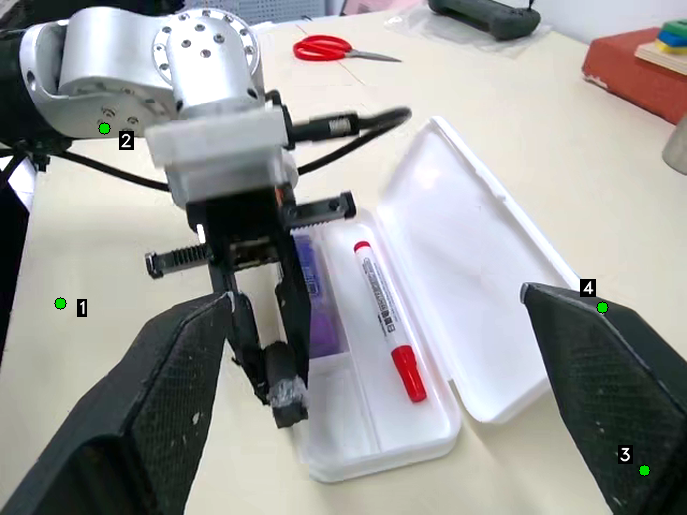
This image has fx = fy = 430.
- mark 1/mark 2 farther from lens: Mark 1
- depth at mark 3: 6.3 centimeters
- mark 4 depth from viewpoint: 7.7 centimeters
